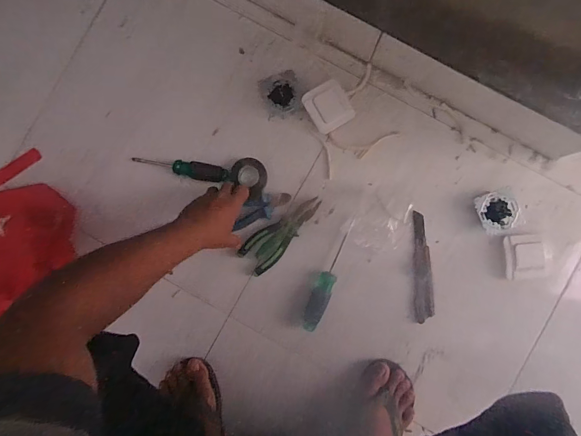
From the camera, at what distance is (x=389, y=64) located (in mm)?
628

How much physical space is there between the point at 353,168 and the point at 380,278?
20.6 cm

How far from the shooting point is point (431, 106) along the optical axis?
638 mm

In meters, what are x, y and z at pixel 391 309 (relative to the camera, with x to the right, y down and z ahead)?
(0.182, 0.165, 0.624)

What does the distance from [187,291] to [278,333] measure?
0.613ft

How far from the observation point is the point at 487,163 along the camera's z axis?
2.064 feet

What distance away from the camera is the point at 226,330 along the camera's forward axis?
646mm

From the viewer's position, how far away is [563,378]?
0.605 m

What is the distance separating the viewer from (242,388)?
633 millimetres

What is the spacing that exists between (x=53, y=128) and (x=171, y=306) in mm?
396

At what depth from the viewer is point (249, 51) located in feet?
2.160

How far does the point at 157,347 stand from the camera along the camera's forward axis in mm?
613

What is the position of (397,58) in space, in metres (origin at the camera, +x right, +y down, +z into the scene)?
(0.191, -0.285, 0.617)

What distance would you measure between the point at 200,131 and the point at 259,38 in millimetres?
211

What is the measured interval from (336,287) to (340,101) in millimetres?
337

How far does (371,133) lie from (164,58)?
426mm

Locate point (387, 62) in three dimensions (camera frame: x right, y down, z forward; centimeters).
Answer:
(17.6, -28.2, 62.6)

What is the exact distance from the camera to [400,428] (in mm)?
580
